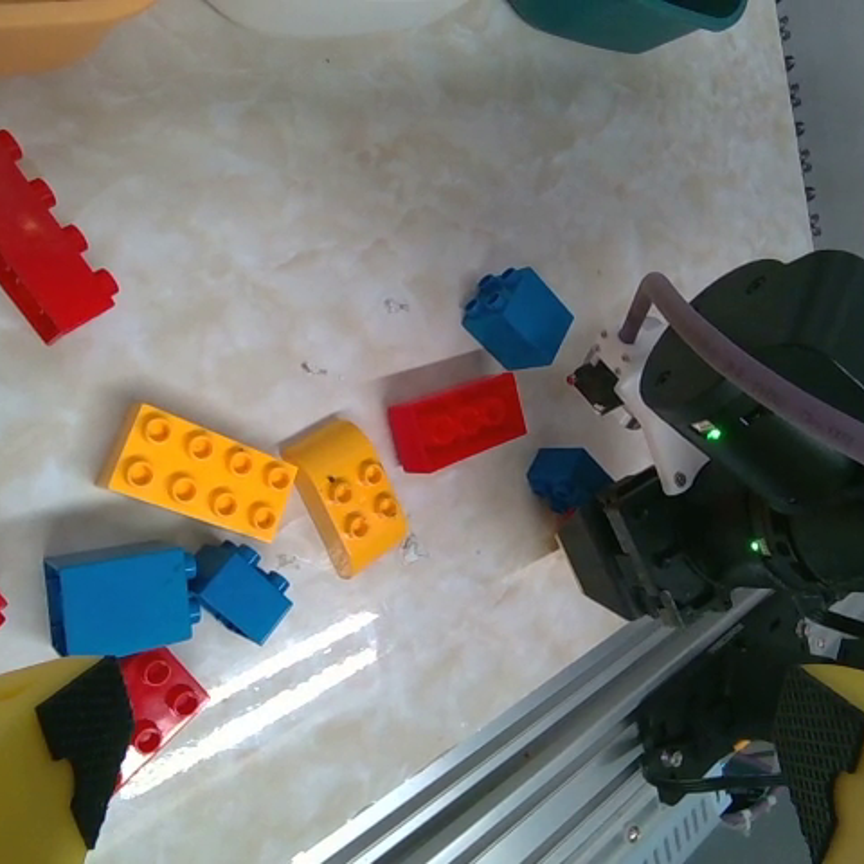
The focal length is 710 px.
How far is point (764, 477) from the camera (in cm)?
21.2
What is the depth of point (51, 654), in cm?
24.1
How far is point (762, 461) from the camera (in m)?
0.208
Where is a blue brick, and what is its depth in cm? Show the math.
Pixel: (245, 594)
Edge pixels: (198, 551), (277, 622)
Apparent size = sqrt((277 - 198)^2 + (622 - 551)^2) = 106 px
Real size ≈ 3.9 cm
Distance = focal length * real size / apparent size = 710 * 3.9 / 106 = 26.1 cm
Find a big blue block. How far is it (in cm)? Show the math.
Pixel: (517, 315)
Edge pixels: (480, 280), (555, 355)
Apparent size = sqrt((555 - 480)^2 + (355 - 280)^2) = 106 px
Real size ≈ 5.3 cm
Distance = focal length * real size / apparent size = 710 * 5.3 / 106 = 35.5 cm
